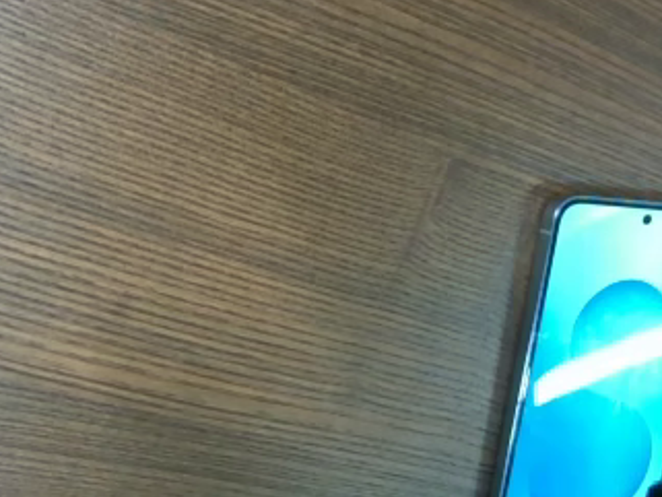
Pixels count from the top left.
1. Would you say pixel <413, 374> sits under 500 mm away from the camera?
yes
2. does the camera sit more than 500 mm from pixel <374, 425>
no
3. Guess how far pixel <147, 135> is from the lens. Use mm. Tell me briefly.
Seen from the camera, pixel <147, 135> lies at a depth of 179 mm.
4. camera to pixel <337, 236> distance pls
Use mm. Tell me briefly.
In camera coordinates, pixel <337, 236> has a depth of 201 mm.
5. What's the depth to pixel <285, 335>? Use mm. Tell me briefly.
Seen from the camera, pixel <285, 335> lies at a depth of 202 mm.
